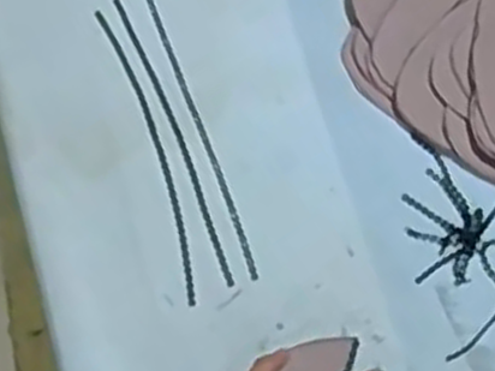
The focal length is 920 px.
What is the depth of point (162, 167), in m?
0.656
